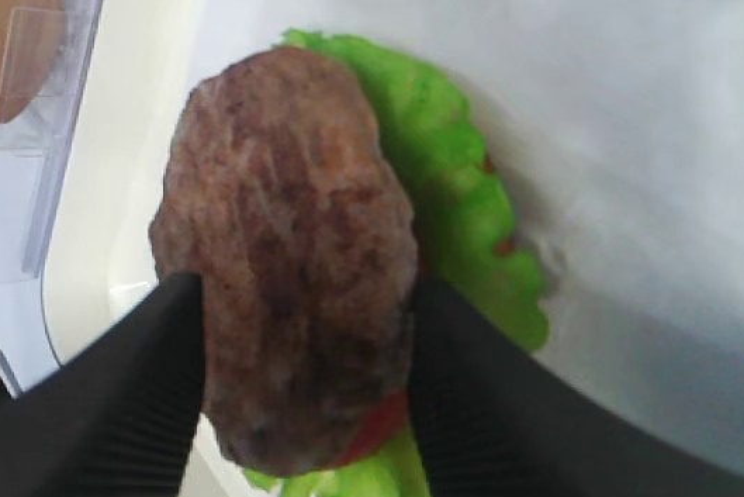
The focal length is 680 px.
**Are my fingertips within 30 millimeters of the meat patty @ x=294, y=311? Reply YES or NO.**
YES

